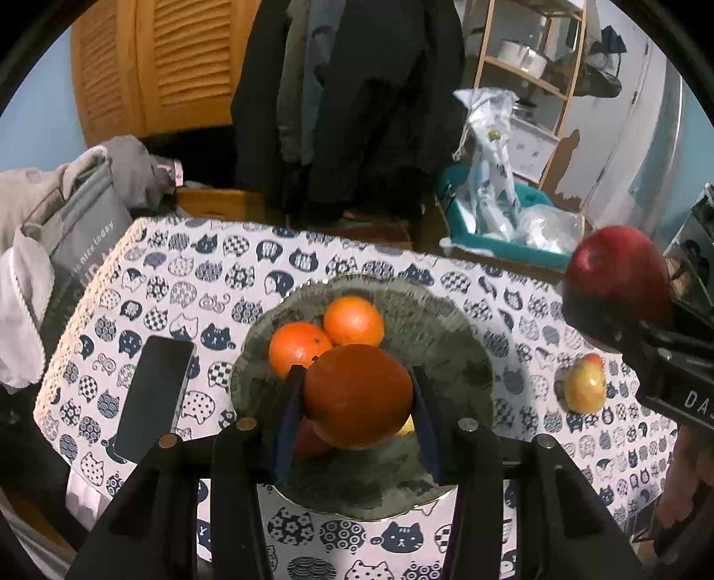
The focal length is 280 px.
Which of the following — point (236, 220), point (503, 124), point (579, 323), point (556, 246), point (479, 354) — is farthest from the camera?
point (236, 220)

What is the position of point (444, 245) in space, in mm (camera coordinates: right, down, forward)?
(172, -107, 499)

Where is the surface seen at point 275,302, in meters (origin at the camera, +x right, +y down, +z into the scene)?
(-0.095, 0.002, 0.319)

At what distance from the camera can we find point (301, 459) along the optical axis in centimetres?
21.0

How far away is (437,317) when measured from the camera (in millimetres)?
287

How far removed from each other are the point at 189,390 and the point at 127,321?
142mm

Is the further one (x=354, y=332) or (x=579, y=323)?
(x=354, y=332)

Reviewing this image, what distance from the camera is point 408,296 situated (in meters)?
0.308

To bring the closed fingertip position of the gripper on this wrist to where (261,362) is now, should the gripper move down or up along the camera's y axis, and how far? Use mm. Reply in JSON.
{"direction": "down", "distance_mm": 27}

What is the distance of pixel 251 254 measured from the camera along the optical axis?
1.127ft

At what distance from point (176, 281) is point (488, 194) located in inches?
23.14

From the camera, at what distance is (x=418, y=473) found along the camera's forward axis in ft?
0.711

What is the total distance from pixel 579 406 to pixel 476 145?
475 mm

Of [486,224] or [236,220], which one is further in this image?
[236,220]

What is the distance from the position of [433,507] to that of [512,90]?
1.134 m

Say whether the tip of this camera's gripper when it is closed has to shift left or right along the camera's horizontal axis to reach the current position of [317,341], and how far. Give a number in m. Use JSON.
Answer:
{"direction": "left", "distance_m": 0.034}

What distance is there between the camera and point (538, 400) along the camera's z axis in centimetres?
26.7

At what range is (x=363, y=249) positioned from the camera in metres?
0.359

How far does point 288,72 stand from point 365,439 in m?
0.538

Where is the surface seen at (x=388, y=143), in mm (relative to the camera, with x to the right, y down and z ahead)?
(71, -339, 517)

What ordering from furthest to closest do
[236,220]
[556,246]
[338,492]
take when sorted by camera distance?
1. [236,220]
2. [556,246]
3. [338,492]

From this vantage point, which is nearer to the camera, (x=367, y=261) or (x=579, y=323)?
(x=579, y=323)

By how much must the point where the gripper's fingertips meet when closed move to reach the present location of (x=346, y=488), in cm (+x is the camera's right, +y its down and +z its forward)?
(-0.8, 13.5, 7.7)

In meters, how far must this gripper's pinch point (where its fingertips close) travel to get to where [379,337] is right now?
0.139

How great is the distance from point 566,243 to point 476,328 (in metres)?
0.430

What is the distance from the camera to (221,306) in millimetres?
311

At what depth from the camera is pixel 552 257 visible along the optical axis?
475 millimetres
